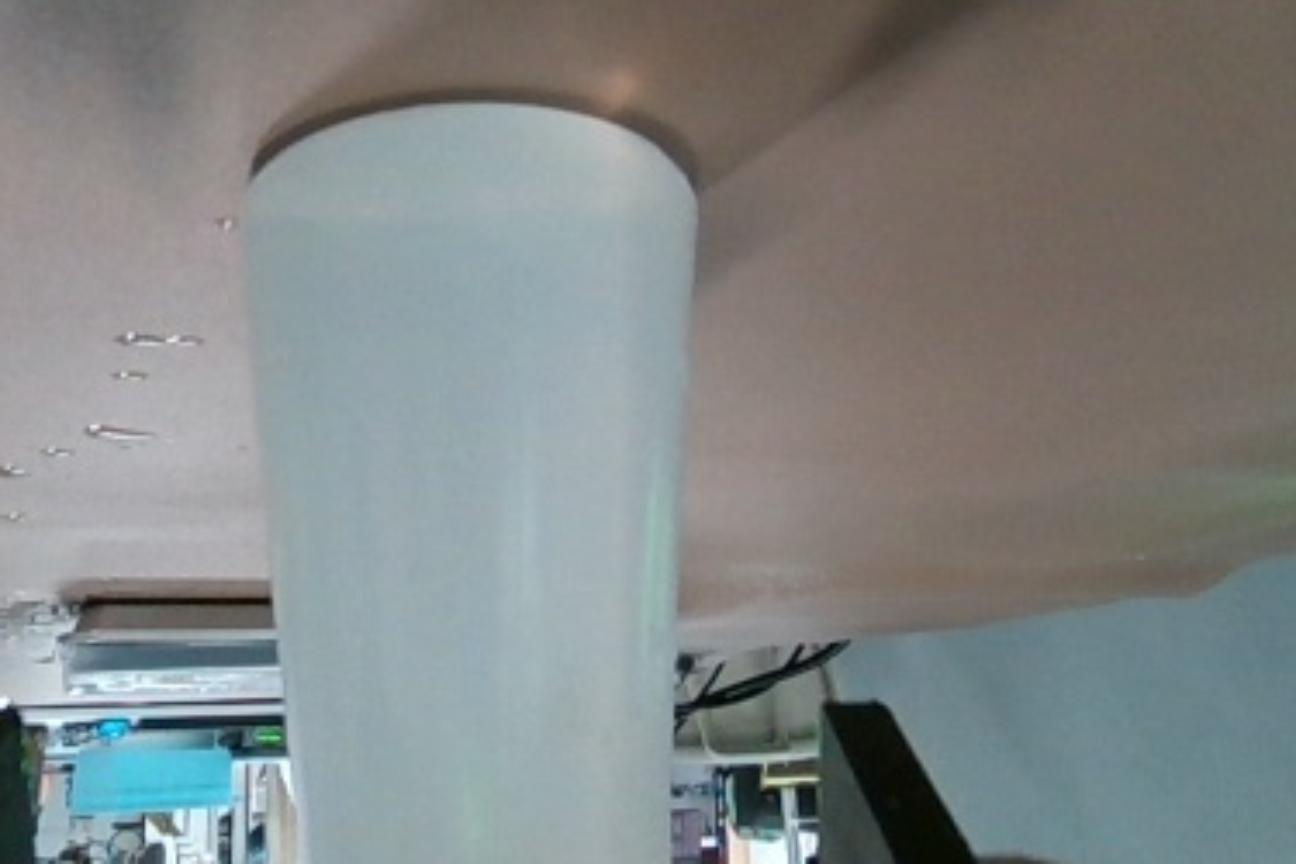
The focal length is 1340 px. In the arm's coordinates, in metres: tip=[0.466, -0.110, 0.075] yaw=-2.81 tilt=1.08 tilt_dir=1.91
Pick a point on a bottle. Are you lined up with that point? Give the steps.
Bottle: at (475, 571)
Going straight down, the gripper lands at: (428, 720)
Gap right in the image ≈ 0.006 m
Gap up in the image ≈ -0.001 m
Image right, in the arm's axes = (cos(yaw), sin(yaw)) = (cos(-2.81), sin(-2.81)) = (-0.946, -0.326)
Image up, in the arm's axes = (-sin(yaw), cos(yaw)) = (0.326, -0.946)
Move = gap right × image right + gap up × image up = 0.006 × (-0.946, -0.326) + (-0.001) × (0.326, -0.946) = (-0.006, -0.001) m
Target = tip + move = (0.466, -0.110) + (-0.006, -0.001) = (0.460, -0.111) m
Length of the move = √((-0.006)² + (-0.001)²) = 0.006 m
Lined up (within 0.02 m)? 0.006 < 0.02, so yes
